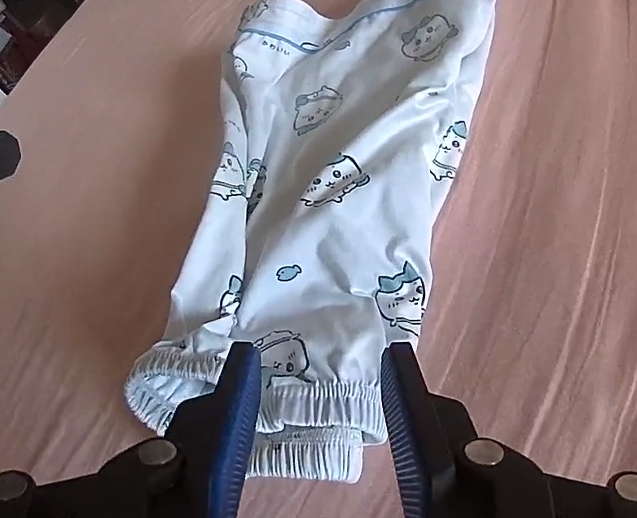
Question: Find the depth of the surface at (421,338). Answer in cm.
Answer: 23.2

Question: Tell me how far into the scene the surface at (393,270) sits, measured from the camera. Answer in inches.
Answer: 8.9

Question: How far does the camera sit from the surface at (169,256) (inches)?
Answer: 13.0

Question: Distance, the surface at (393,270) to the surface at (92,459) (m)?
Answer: 0.218

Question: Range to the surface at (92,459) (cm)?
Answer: 27.7

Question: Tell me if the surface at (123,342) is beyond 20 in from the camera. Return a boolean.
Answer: false

